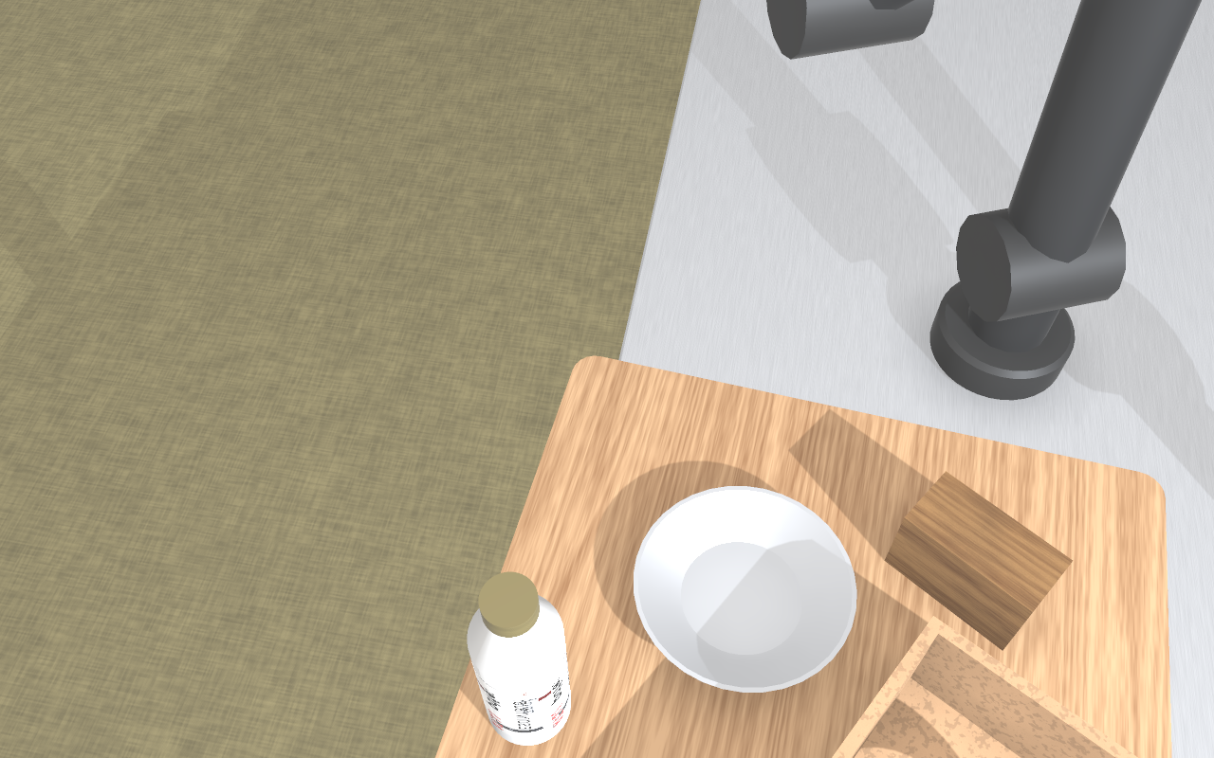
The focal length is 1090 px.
Prompt: How far does the camera sit from the bottle at (520, 660)?
Response: I'd estimate 56.3 cm.

Prompt: What distance is the plate at (744, 588) from the camera at?
Response: Its depth is about 71.5 cm.

Prompt: Report the depth value at the spot at (946, 260).
Response: 88.2 cm.

Prompt: What distance is the spot at (177, 191) from the camera at?
Response: It's roughly 207.8 cm from the lens.

Prompt: Determine whether the spot at (610, 303) or the block at (975, 559) is closer to the camera.
Response: The block at (975, 559), I think.

Prompt: Please determine how far apart the bottle at (520, 660) and the plate at (744, 588) are.
Response: Somewhere around 20.3 cm.

Prompt: what depth is the spot at (966, 752) at
Response: Somewhere near 65.4 cm.

Prompt: Give me the difference in range between the spot at (464, 638) and the spot at (816, 585), the first being farther.
Response: Looks like 85.3 cm.

